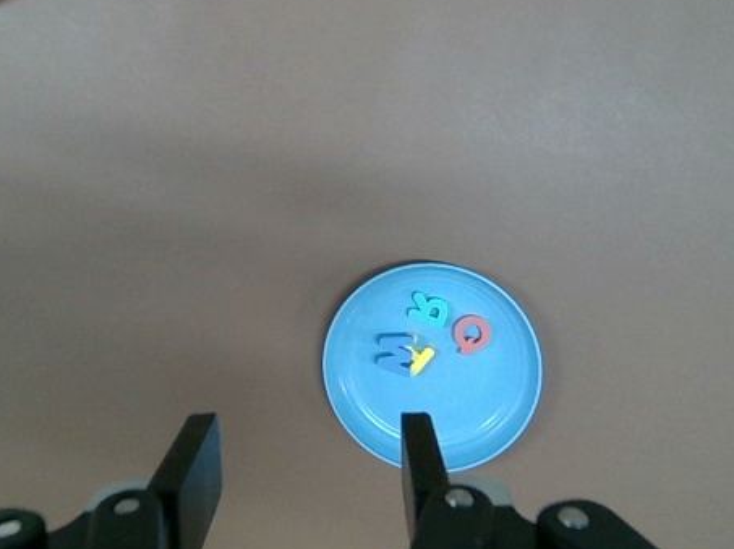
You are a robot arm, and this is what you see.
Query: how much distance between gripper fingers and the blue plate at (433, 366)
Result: 44.0 cm
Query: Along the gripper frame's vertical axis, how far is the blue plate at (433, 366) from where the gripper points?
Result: down by 13.4 cm
